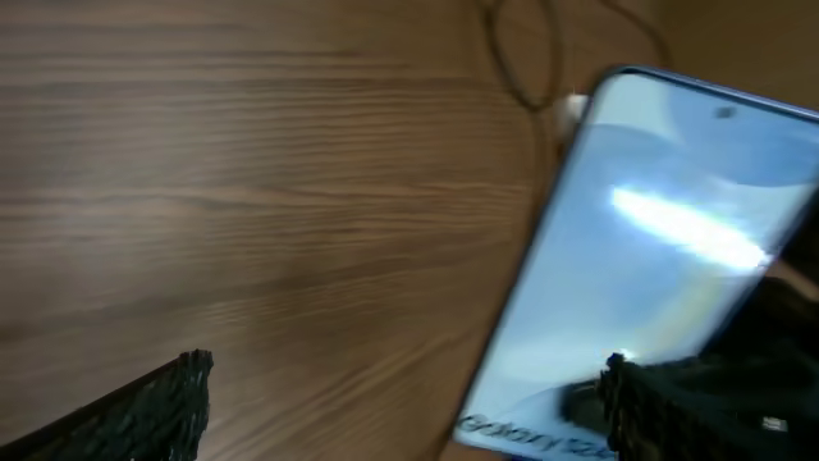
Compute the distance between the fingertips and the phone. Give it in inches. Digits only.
3.7
